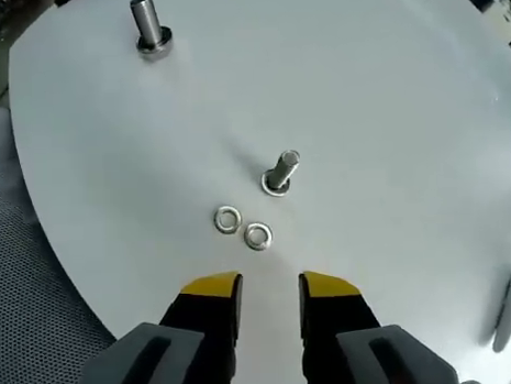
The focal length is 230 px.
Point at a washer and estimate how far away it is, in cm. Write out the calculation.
Location: (226, 209)
Endpoints: (213, 220), (241, 220)
Apparent span = 241 - 213 = 28 px
Real span ≈ 1.8 cm
Distance from the camera = focal length * real span / apparent span = 230 * 1.8 / 28 = 14.8 cm
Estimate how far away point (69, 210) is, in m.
0.14
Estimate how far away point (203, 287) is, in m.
0.08
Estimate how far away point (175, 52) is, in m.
0.19
